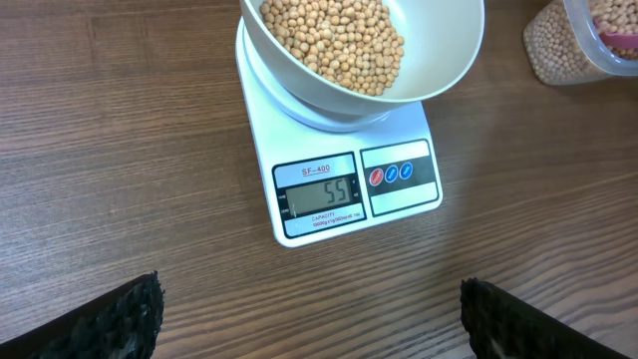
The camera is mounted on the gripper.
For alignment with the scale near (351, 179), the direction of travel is right.
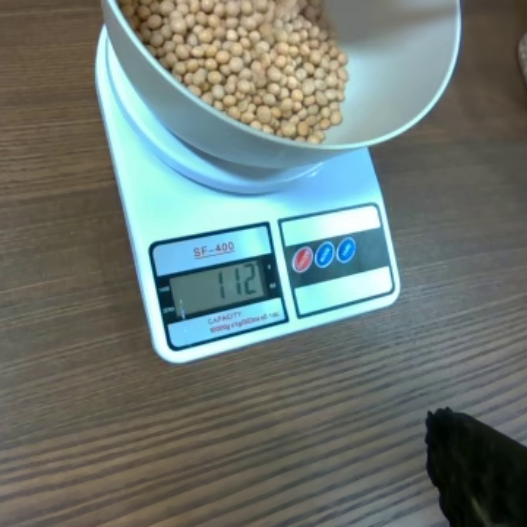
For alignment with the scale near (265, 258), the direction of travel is right.
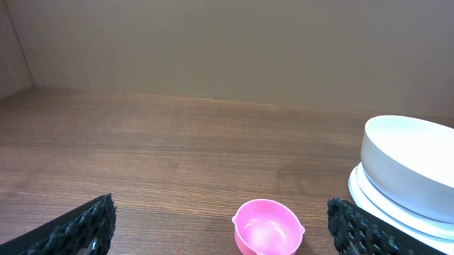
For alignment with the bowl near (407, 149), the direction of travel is right.
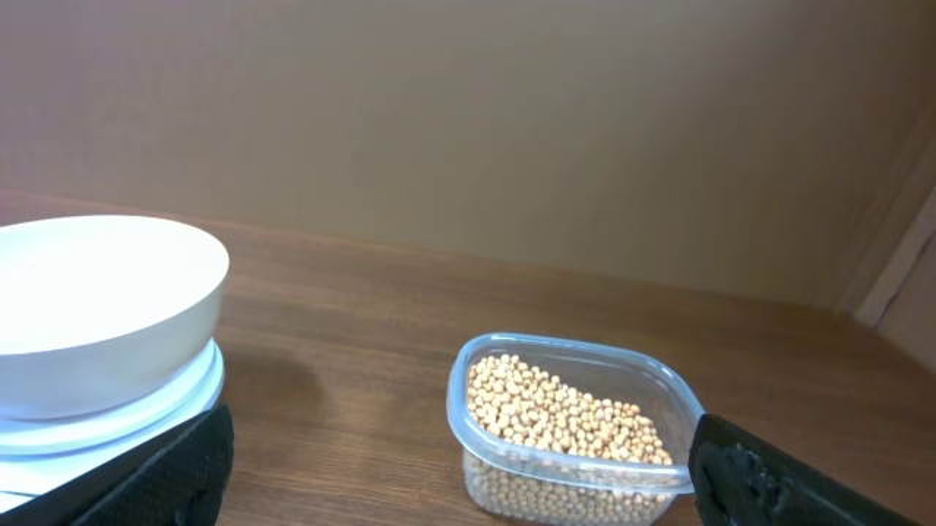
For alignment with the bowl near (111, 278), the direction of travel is left.
